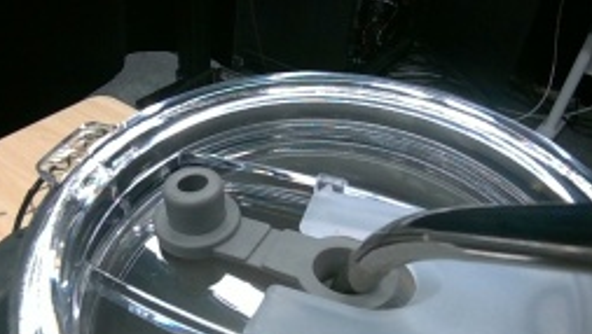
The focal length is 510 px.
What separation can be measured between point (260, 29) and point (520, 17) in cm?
87.5

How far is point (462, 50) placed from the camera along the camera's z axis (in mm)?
1990

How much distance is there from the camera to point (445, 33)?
2.02 m

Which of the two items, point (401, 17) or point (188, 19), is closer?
point (188, 19)

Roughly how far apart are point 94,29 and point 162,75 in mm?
387

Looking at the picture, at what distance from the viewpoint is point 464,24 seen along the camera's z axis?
1.95m

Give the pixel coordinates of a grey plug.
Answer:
[197,202]

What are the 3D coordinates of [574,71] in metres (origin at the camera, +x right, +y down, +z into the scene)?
(0.932, -0.319, 1.762)

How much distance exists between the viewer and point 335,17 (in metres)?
1.61

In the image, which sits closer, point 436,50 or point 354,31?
point 354,31

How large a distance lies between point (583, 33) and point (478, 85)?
0.37 meters

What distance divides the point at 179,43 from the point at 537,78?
1331 millimetres

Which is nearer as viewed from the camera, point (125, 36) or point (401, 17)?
point (125, 36)

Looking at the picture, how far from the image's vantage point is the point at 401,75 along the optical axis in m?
2.03

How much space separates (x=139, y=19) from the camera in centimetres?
170.1

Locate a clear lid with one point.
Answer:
(132, 167)

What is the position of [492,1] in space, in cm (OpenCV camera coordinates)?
(68.1, -57.5, 183.3)

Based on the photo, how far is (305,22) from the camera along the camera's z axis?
1656 mm

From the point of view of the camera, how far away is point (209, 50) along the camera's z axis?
5.761ft
